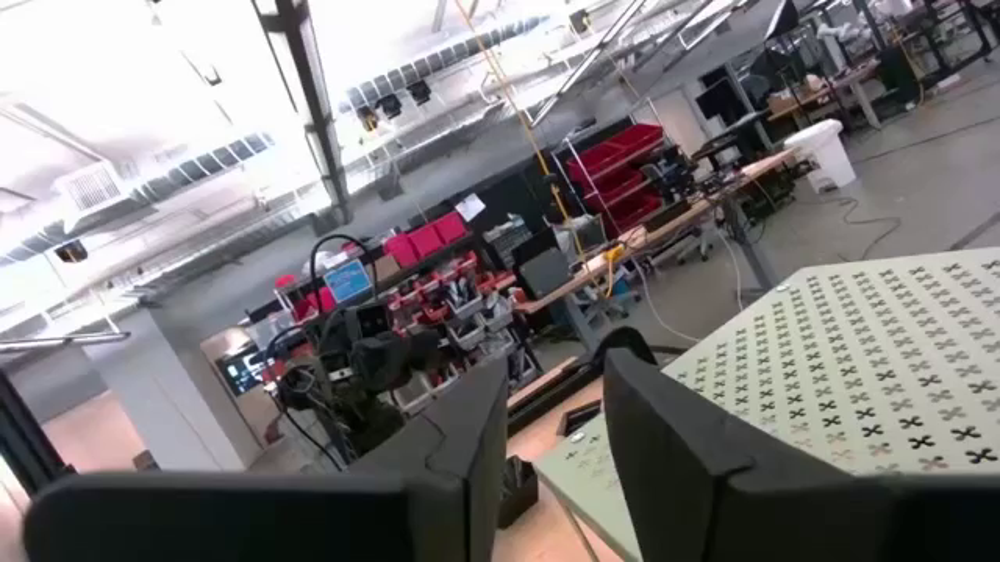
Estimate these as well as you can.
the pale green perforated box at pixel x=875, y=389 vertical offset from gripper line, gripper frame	down by 2 in
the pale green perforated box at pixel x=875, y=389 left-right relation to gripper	right
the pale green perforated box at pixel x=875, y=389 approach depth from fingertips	3 in
